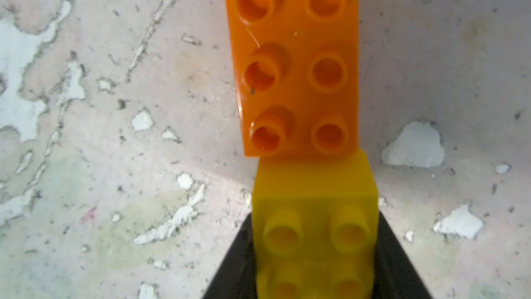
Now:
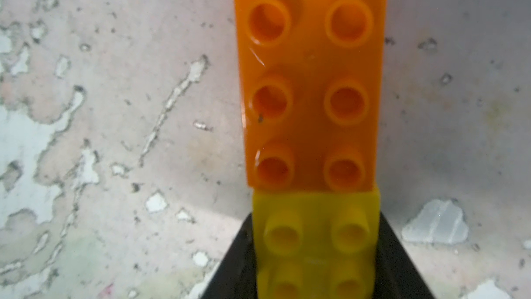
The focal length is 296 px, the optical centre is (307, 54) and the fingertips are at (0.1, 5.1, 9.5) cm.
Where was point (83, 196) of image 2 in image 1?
[68, 112]
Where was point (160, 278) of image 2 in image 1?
[143, 201]
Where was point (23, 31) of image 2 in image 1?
out of view
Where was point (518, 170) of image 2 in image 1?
[493, 93]
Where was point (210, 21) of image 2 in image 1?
out of view
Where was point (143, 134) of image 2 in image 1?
[131, 48]
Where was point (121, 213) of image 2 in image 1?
[106, 131]
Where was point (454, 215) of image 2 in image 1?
[432, 138]
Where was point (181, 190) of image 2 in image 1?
[168, 108]
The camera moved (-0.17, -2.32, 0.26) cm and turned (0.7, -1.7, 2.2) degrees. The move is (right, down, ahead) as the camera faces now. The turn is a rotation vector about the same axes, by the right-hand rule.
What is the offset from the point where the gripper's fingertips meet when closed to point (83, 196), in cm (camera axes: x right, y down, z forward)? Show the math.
Same point in image 1: (68, 112)
Lens distortion: small, but non-square pixels can throw off triangulation
Depth ≈ 10.5 cm
Right of the camera ≈ -8.0 cm
Down from the camera ≈ 4.7 cm
Offset = (right, down, depth) - fingertips = (-8.0, 4.7, 10.5) - (0.1, 5.1, 9.5) = (-8.1, -0.4, 1.0) cm
Is that point where the fingertips would close? no
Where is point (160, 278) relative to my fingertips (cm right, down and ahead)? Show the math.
Same point in image 1: (143, 201)
Lens distortion: small
Corrected for the turn = (143, 201) rotated by (-0.7, 1.7, -2.2) degrees = (159, 209)
Disparity in y = 209 - 278 = -69 px
Pixels from centre = 209 - 54 = 155 px
Depth = (focal length * move down - pixels from centre * move ahead) / disparity = (296 * (-2.32) - 155 * 0.26) / (-69) = (-686.72 - 40.3) / (-69) = -727.02 / (-69) = 10.5 cm
Right of the camera ≈ -5.3 cm
Down from the camera ≈ 7.4 cm
Offset = (right, down, depth) - fingertips = (-5.3, 7.4, 10.5) - (0.1, 5.1, 9.5) = (-5.4, 2.3, 1.0) cm
Is that point where the fingertips would close? no
